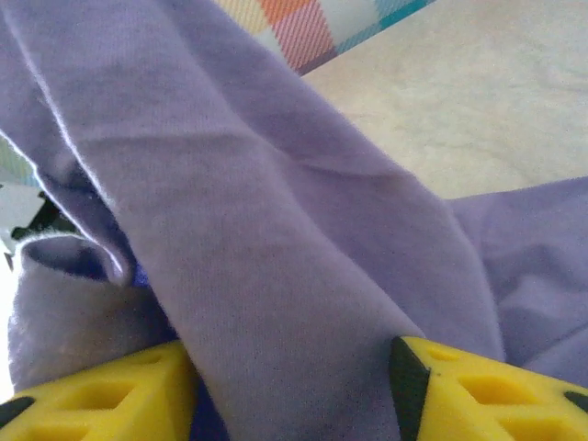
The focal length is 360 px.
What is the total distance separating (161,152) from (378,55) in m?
0.543

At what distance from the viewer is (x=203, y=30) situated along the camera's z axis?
0.274 ft

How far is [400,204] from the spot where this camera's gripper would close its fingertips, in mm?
54

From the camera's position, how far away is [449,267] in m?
0.116

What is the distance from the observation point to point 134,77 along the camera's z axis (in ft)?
0.236

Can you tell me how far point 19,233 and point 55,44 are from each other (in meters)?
0.339

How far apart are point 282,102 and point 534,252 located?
23.3 cm

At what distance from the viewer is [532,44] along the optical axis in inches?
16.41

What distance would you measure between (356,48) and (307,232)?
1.877 ft

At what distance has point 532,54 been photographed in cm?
40.8

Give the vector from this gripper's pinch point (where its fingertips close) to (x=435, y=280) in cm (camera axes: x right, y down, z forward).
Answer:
(4.5, -1.6, 2.2)

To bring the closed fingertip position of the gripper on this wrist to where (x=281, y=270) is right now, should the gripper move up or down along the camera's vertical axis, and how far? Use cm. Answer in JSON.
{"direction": "up", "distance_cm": 2.4}

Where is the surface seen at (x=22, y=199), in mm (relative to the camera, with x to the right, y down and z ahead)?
(-259, -21, 347)

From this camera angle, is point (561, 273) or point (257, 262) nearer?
point (257, 262)

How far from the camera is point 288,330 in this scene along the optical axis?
0.262 ft

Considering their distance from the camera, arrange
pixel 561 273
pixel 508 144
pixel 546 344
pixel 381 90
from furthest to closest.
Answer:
pixel 381 90 → pixel 508 144 → pixel 561 273 → pixel 546 344

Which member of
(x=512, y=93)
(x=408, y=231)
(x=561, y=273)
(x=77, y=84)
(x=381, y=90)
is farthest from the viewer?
(x=381, y=90)

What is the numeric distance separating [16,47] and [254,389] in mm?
84

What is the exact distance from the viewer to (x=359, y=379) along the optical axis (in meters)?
0.088

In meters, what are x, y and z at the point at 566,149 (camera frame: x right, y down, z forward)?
(0.251, -0.066, 0.324)

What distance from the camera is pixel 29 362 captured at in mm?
67

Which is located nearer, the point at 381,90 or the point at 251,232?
the point at 251,232

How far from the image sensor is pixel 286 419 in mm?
80

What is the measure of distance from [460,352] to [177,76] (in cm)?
8.6

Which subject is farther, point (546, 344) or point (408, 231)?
point (546, 344)

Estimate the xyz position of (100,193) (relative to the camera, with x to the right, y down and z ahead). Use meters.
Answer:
(-0.036, -0.005, 0.069)

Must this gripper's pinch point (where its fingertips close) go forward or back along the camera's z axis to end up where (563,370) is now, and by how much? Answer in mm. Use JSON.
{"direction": "forward", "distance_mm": 98}
